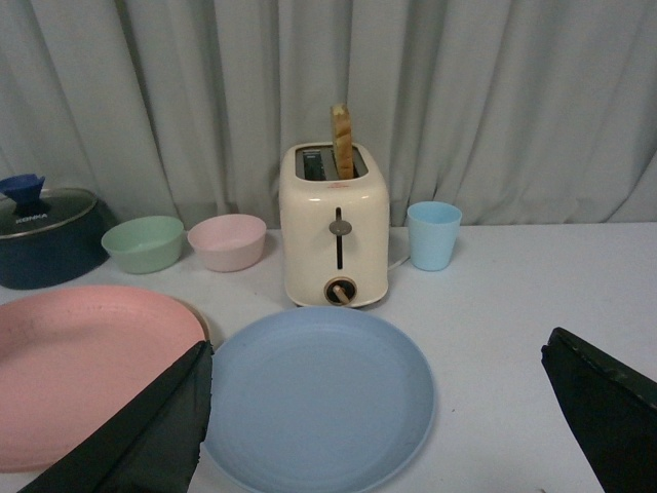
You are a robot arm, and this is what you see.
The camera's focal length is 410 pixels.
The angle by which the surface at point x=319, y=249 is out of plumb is 1 deg.
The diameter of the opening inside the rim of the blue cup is 7 centimeters.
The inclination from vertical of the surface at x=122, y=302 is 47 deg.
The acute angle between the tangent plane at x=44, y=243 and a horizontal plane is 86 deg.
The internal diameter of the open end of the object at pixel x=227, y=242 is 11 centimeters.
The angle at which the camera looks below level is 29 deg.
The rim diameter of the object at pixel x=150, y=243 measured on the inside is 11 centimeters.
